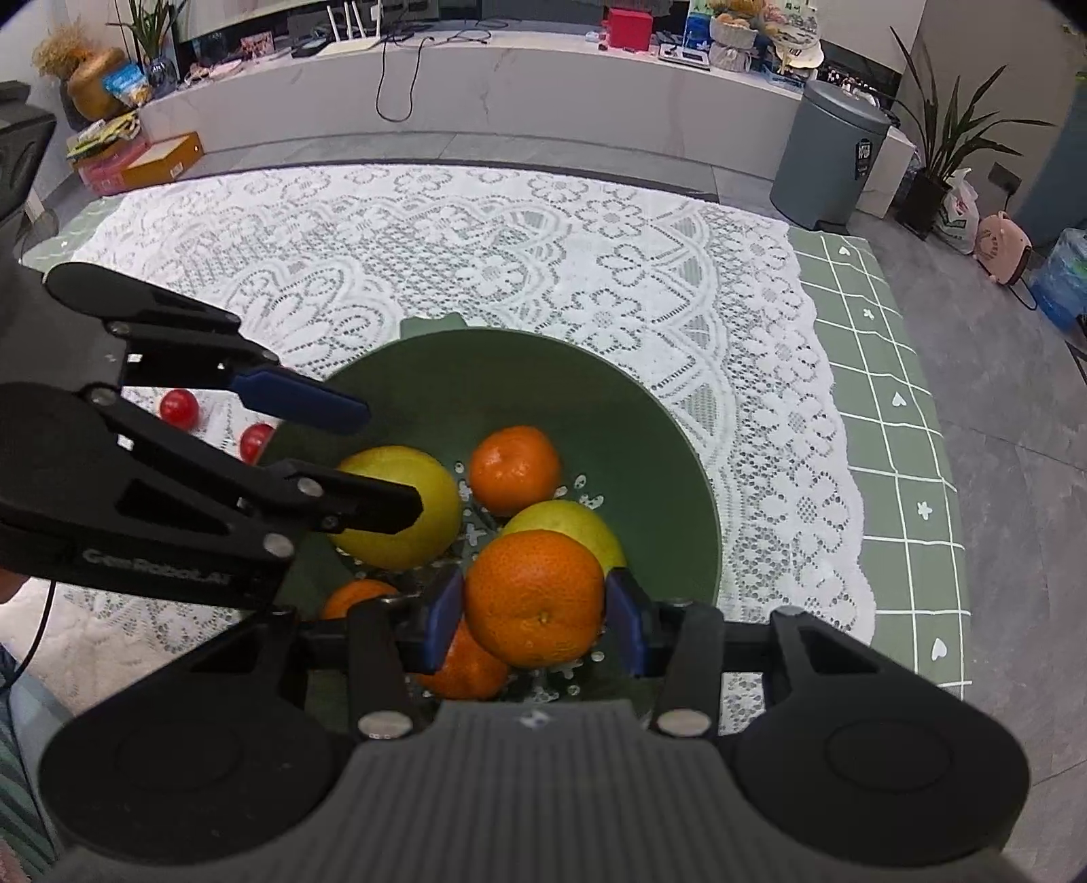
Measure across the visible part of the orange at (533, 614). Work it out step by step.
True size ≈ 4.1 cm
Opposite edges: (533, 530), (533, 668)
Size in the image = 668 - 530 = 138 px
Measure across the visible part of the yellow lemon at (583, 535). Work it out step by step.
True size ≈ 4.8 cm
Opposite edges: (521, 511), (622, 551)
Size in the image = sqrt((622 - 521)^2 + (551 - 511)^2) = 109 px
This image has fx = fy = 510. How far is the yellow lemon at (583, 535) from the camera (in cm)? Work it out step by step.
Distance = focal length * true size / size in the image = 510 * 4.8 / 109 = 22.5 cm
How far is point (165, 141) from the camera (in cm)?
133.7
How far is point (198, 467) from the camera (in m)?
0.103
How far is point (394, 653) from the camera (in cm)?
7.8
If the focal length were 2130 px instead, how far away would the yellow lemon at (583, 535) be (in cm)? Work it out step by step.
Distance = focal length * true size / size in the image = 2130 * 4.8 / 109 = 93.8 cm
